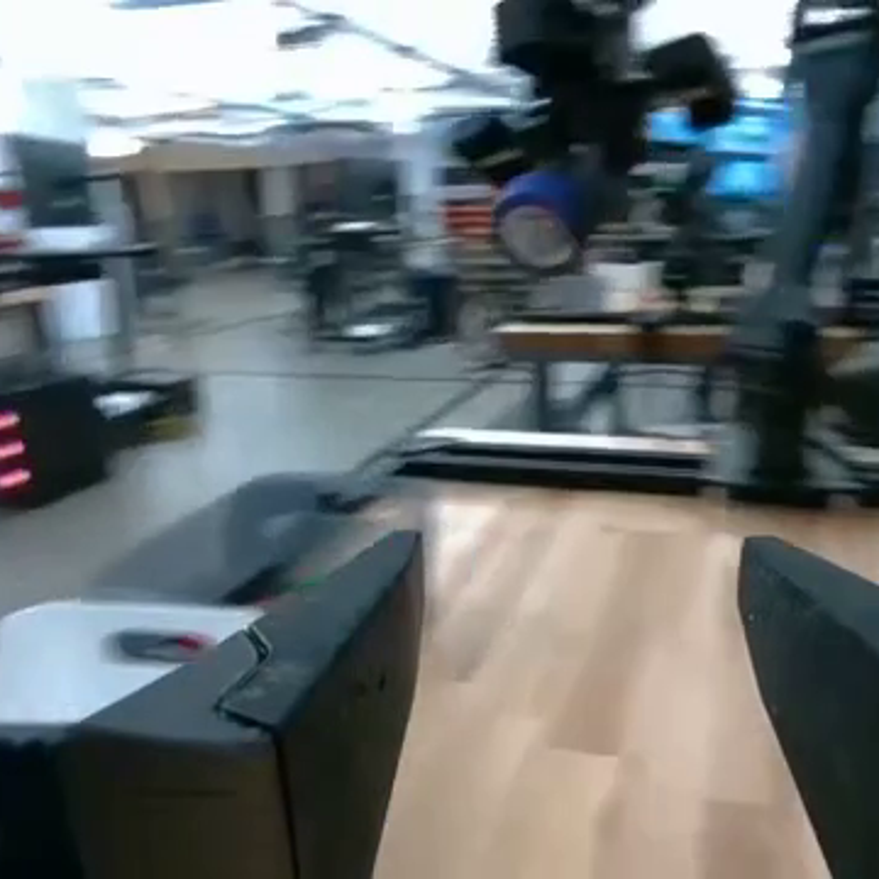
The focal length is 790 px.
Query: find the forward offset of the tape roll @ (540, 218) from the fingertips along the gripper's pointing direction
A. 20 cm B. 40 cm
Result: B
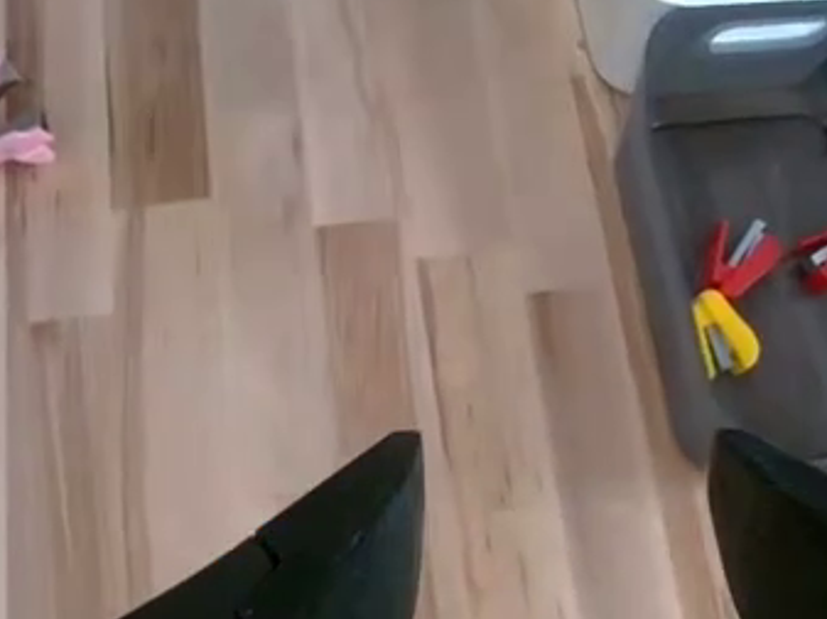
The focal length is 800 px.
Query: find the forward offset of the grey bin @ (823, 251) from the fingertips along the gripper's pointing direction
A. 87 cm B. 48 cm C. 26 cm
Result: C
